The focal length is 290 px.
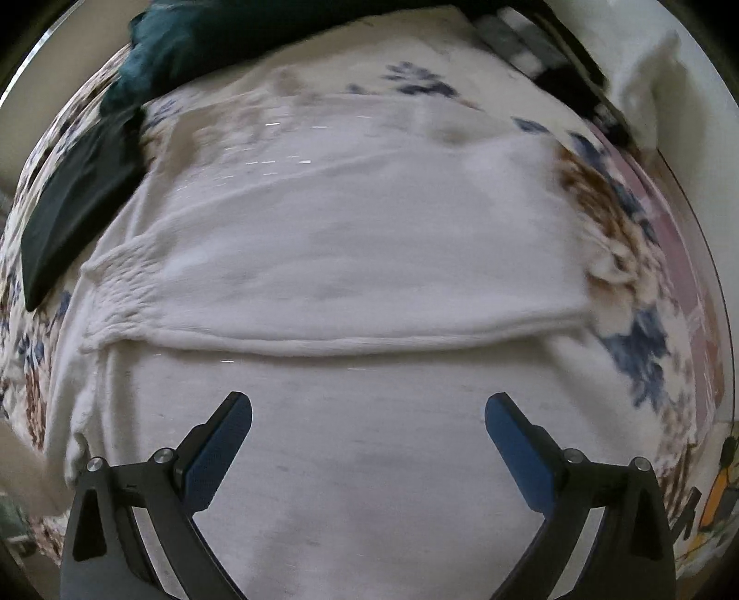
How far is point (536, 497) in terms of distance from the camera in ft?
0.197

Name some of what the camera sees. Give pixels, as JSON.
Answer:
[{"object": "white knit garment", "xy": [351, 259]}, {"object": "floral bedspread", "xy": [638, 342]}]

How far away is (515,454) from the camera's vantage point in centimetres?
7.6

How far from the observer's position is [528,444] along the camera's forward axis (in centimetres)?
7.0
